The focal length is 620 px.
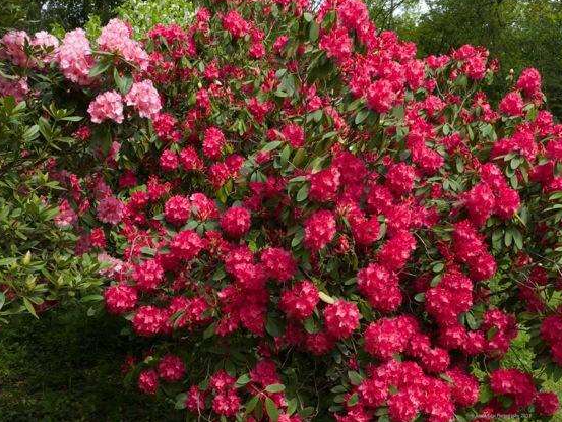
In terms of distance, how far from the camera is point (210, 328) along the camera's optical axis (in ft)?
8.63

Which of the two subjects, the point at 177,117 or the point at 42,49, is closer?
the point at 42,49

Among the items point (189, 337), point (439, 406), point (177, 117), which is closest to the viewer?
point (439, 406)

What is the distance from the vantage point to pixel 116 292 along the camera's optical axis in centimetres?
276

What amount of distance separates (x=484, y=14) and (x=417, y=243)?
11.9 metres

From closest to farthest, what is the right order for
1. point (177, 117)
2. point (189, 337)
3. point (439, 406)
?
point (439, 406), point (189, 337), point (177, 117)

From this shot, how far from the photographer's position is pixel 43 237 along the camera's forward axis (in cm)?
270

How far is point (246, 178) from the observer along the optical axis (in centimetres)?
288

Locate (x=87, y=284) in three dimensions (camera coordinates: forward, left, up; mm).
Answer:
(2563, 799, -303)

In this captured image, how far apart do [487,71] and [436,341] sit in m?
1.82

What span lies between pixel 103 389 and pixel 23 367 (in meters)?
0.94

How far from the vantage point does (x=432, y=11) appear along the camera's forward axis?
15401mm

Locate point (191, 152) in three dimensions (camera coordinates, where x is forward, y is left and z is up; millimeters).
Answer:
(3518, 507, 334)

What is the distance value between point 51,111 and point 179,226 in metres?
0.78

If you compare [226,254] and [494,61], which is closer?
[226,254]

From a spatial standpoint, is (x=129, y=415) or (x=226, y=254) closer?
(x=226, y=254)

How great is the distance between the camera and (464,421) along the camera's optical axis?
263 centimetres

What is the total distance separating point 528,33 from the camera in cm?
1608

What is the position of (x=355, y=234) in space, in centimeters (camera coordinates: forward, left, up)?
(259, -31, -10)

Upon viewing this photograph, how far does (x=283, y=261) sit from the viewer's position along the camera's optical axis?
2518mm

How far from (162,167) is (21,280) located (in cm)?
136

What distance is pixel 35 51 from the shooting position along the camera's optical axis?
2.64m

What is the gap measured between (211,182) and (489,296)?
5.09 feet
